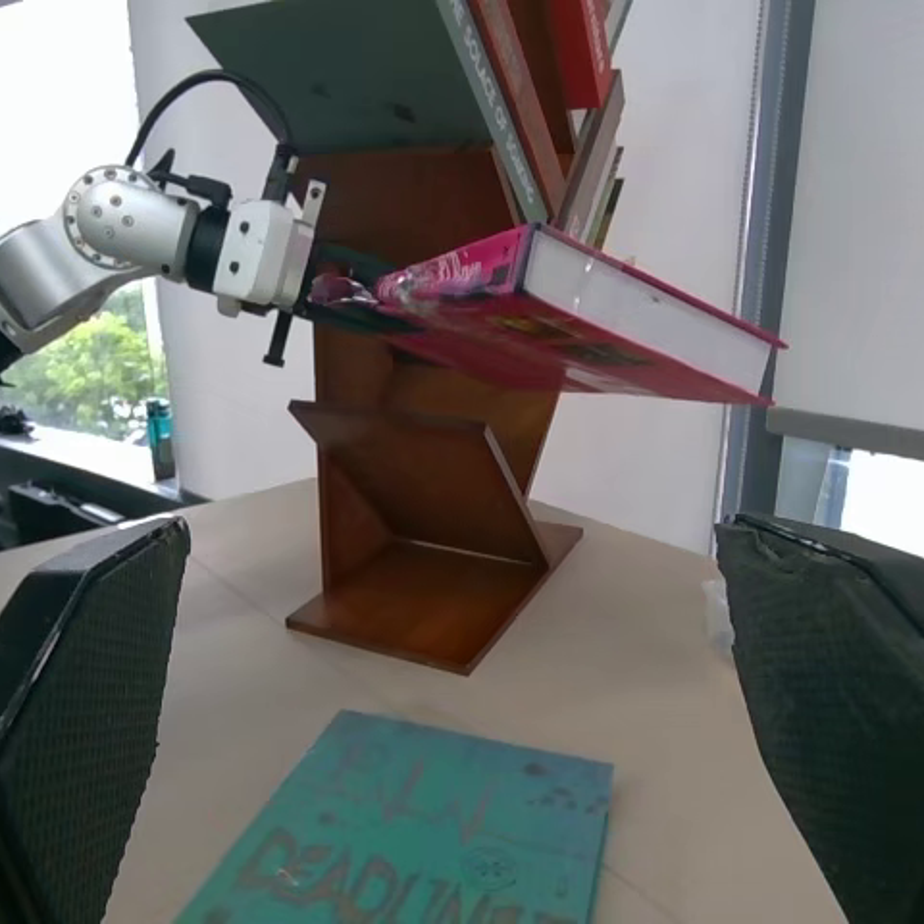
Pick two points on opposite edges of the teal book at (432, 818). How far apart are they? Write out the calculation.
Real size ~ 16.8 cm
Edges: (258, 818), (607, 818)
Apparent size = 607 - 258 = 349 px
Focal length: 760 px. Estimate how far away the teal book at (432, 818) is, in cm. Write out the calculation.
Depth = focal length * real size / apparent size = 760 * 16.8 / 349 = 36.6 cm
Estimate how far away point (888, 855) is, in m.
0.066
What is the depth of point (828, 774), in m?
0.075
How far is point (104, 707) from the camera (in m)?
0.074
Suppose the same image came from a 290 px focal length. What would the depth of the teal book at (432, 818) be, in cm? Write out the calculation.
Depth = focal length * real size / apparent size = 290 * 16.8 / 349 = 14.0 cm
